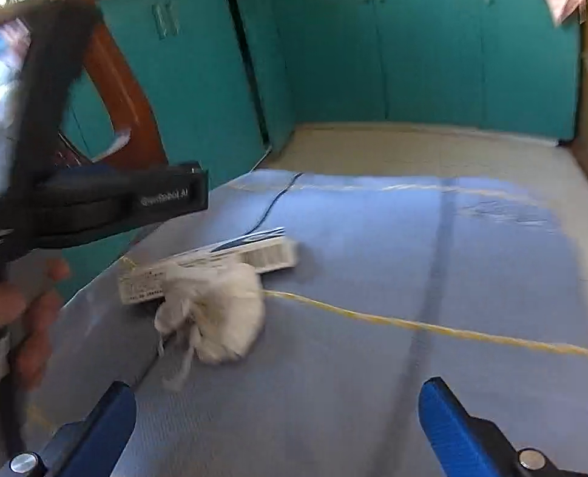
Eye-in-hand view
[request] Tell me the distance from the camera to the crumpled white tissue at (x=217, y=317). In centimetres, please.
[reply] 21.3 centimetres
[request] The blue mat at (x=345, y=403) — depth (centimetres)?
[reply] 17.3 centimetres
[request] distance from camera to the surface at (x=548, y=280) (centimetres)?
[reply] 20.7 centimetres
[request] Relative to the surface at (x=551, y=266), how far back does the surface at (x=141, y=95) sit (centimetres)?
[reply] 13.6 centimetres
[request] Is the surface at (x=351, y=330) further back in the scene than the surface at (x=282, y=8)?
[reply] no
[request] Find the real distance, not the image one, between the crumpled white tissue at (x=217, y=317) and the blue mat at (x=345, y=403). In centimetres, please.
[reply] 8.9 centimetres
